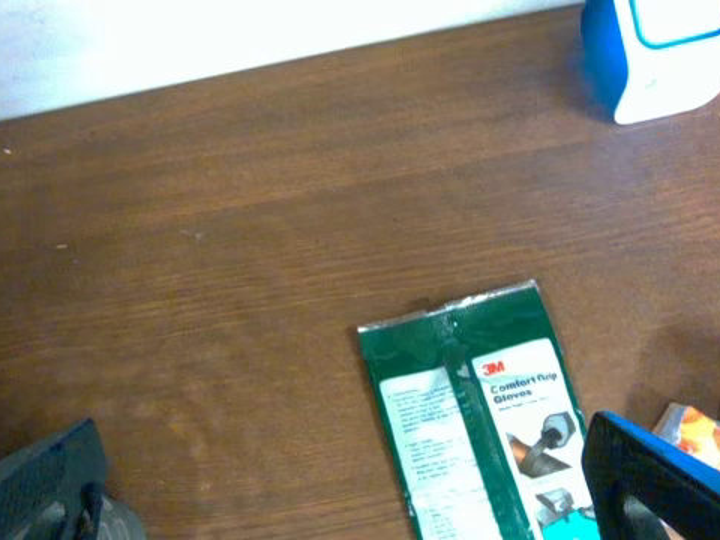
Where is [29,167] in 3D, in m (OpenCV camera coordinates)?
(-0.321, -0.100, 0.459)

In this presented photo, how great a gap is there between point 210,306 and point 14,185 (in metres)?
0.242

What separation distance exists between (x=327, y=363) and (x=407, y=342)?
6.4 cm

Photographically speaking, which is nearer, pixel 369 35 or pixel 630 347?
pixel 630 347

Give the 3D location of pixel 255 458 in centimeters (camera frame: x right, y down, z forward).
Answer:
(-7.8, 14.0, 35.9)

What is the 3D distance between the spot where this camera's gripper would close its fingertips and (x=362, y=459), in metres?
0.279

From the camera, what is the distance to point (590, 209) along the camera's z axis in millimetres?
406

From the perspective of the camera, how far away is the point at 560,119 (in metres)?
0.435

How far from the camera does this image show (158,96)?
18.70 inches

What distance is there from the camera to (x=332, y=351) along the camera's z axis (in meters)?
0.381

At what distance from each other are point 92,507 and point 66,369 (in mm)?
357

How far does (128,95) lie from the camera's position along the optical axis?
478 mm

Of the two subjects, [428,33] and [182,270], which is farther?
[428,33]

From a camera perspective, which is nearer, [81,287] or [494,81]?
[81,287]

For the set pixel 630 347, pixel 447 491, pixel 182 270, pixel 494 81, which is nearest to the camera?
pixel 447 491

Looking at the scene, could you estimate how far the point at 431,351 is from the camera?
0.365 meters

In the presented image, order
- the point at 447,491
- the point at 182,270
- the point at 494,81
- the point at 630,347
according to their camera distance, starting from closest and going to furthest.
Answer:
the point at 447,491 < the point at 630,347 < the point at 182,270 < the point at 494,81

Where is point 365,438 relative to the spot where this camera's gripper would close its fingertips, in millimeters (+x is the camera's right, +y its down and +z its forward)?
(7, 90, 264)

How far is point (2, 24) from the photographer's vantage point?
1.286 ft

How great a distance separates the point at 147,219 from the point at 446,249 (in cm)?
26.5

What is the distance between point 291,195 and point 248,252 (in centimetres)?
6.4

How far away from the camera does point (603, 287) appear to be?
38.4 centimetres

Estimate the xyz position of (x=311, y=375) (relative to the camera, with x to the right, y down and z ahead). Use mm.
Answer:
(-38, 82, 376)

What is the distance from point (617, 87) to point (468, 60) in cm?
13.3

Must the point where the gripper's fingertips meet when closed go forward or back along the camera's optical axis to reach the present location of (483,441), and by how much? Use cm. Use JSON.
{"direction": "forward", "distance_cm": 24.1}

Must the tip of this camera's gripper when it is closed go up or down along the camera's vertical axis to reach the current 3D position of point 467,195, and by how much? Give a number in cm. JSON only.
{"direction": "up", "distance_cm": 9.7}

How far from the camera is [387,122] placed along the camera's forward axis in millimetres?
447
